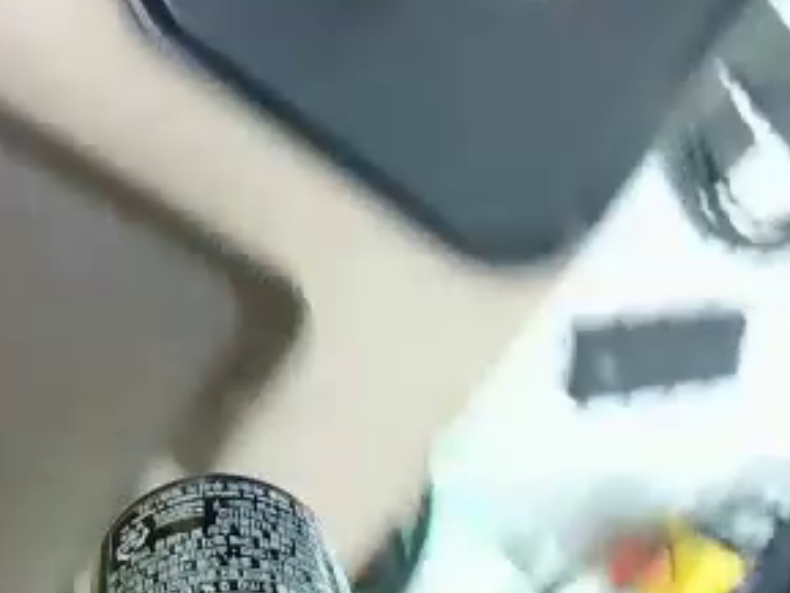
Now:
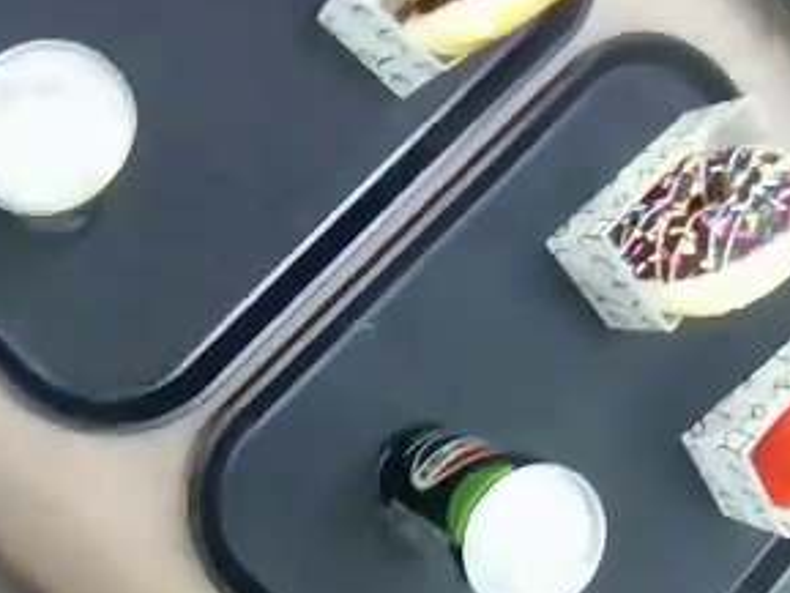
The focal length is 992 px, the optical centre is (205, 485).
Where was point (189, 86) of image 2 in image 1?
out of view
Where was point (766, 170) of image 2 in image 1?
out of view
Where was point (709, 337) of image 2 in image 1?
out of view
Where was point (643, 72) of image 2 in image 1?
out of view
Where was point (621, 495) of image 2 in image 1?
out of view
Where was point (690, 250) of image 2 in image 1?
out of view
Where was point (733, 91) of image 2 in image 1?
out of view
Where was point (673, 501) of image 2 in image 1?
out of view
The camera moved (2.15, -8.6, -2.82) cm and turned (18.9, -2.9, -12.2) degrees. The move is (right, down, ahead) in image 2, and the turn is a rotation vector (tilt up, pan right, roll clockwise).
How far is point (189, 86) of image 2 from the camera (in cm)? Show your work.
Same point in image 1: out of view, so can't triangulate
Estimated depth ≈ 38.9 cm
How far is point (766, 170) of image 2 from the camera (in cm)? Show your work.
Same point in image 1: out of view, so can't triangulate
Estimated depth ≈ 34.5 cm
